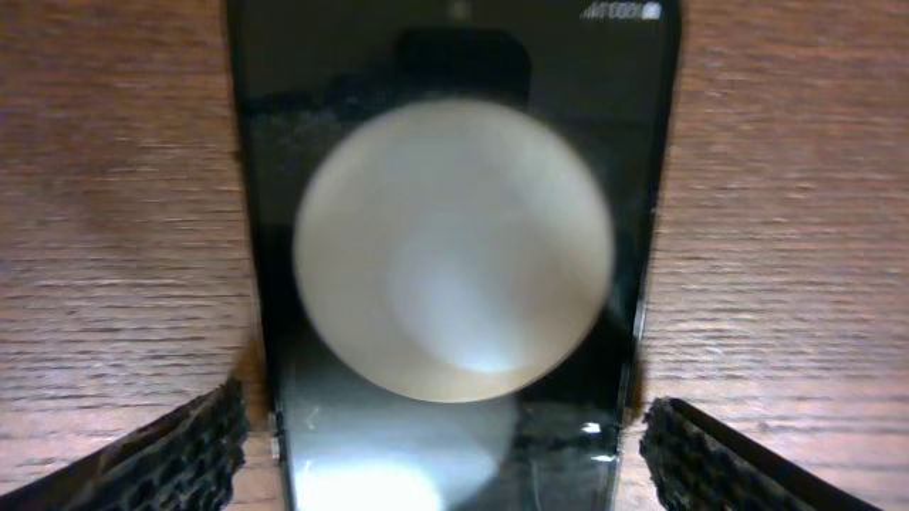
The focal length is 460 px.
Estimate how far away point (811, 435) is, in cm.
10.6
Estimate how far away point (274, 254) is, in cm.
8.7
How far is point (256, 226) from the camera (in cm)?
8.6
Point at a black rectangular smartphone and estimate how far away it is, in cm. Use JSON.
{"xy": [343, 58], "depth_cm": 7.8}
